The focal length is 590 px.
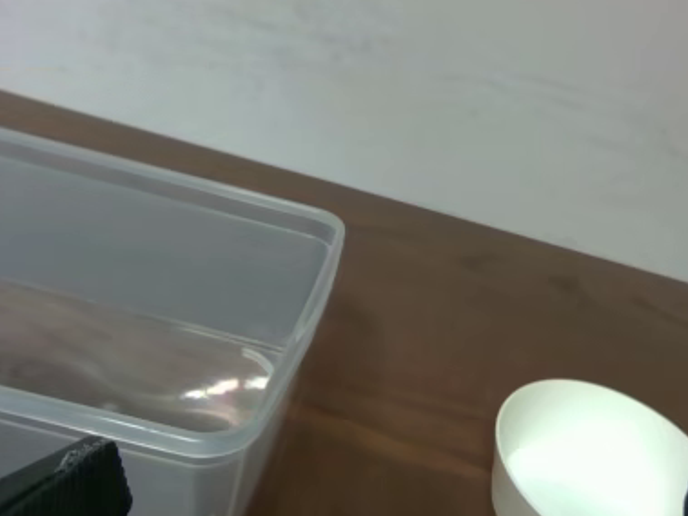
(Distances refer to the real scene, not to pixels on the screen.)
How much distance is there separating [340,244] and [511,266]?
27.5 centimetres

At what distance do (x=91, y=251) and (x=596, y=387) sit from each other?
0.312 metres

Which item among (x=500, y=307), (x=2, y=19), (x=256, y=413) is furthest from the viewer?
(x=2, y=19)

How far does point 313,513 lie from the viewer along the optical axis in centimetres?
28.2

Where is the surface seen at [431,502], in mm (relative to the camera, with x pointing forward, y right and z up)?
(297, 45, -126)

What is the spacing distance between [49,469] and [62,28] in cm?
65.0

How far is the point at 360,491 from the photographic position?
11.71 inches

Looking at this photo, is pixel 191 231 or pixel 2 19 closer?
pixel 191 231

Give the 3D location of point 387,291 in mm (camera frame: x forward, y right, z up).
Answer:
(466, 35, -27)

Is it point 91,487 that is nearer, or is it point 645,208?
point 91,487

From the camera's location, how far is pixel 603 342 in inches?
17.78

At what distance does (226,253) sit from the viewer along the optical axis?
35.6cm

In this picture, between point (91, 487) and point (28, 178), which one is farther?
point (28, 178)

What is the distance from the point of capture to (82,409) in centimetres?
19.6

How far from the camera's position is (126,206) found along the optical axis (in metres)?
0.354

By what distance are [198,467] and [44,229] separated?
23.9 cm

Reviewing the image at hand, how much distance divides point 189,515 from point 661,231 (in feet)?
1.699

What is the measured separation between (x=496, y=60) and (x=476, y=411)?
1.069 ft

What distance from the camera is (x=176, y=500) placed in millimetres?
207

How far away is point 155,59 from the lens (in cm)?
61.6

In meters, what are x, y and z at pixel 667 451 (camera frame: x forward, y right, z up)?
(0.310, 0.181, -0.108)

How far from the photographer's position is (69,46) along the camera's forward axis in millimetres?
634

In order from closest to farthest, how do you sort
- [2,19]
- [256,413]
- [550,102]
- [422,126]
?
[256,413] < [550,102] < [422,126] < [2,19]
